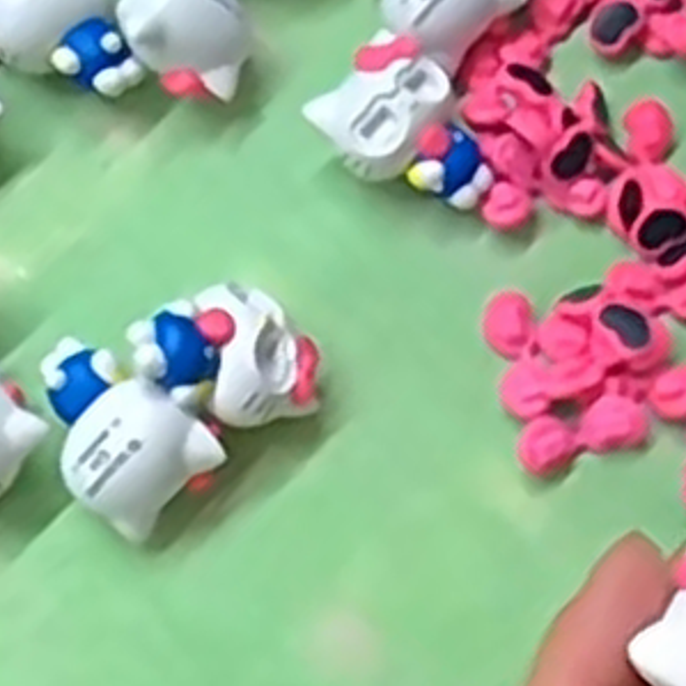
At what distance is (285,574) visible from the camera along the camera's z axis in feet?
0.879

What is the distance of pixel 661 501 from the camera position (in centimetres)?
27.1

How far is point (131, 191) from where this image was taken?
29.3cm

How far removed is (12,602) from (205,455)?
44 millimetres

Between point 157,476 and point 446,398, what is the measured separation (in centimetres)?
5.5

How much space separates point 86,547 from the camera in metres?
0.270

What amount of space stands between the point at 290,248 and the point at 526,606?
0.080 m

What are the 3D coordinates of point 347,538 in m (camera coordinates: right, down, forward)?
(0.001, 0.034, 0.269)

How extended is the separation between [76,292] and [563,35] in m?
0.108

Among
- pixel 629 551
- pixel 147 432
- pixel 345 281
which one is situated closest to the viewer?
pixel 629 551

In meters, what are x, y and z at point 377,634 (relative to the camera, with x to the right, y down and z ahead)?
(0.006, 0.050, 0.264)

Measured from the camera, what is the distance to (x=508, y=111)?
28.5cm

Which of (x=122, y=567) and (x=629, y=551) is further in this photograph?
(x=122, y=567)

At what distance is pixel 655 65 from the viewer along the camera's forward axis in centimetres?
29.5

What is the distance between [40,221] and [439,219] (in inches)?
3.00

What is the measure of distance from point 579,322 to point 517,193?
2.8 centimetres

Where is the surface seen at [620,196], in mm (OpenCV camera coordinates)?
(53, -28, 282)

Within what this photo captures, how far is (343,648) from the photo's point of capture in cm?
26.3

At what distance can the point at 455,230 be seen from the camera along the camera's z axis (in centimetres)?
28.6

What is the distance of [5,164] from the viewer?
0.294m

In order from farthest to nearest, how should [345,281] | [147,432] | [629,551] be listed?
[345,281] > [147,432] > [629,551]

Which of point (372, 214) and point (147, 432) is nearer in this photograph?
point (147, 432)

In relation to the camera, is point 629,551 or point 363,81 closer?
point 629,551
